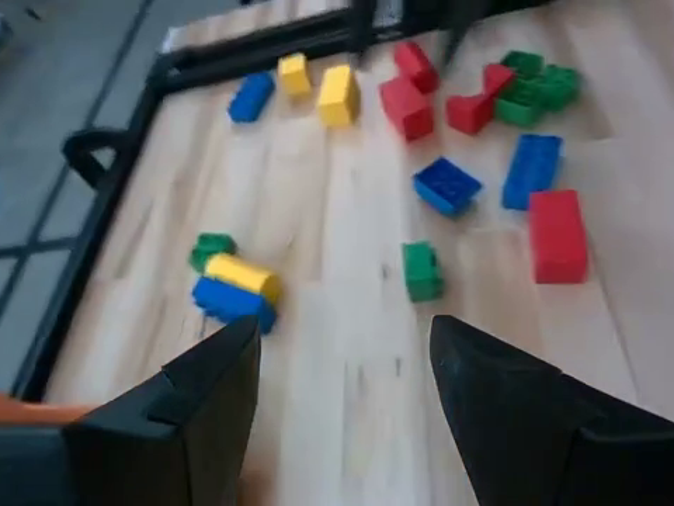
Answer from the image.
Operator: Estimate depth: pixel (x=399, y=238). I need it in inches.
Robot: about 14.9 inches
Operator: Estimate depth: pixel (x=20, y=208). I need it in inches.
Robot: about 82.2 inches
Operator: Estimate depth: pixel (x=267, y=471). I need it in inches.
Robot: about 11.6 inches
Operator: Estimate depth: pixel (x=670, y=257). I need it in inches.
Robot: about 12.3 inches
